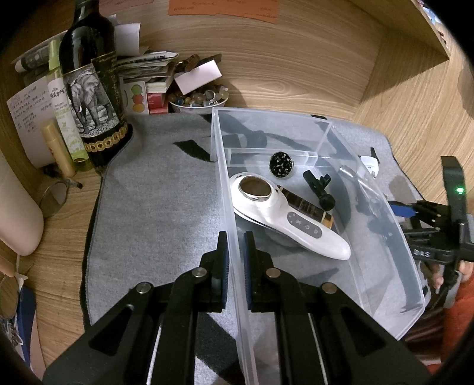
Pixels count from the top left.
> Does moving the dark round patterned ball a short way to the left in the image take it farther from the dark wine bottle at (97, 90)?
no
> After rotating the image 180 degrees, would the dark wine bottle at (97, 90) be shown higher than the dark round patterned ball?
no
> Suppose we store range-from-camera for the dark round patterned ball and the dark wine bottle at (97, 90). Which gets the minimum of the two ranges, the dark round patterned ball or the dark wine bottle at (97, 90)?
the dark wine bottle
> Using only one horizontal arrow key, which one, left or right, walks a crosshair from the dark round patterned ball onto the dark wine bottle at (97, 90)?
left
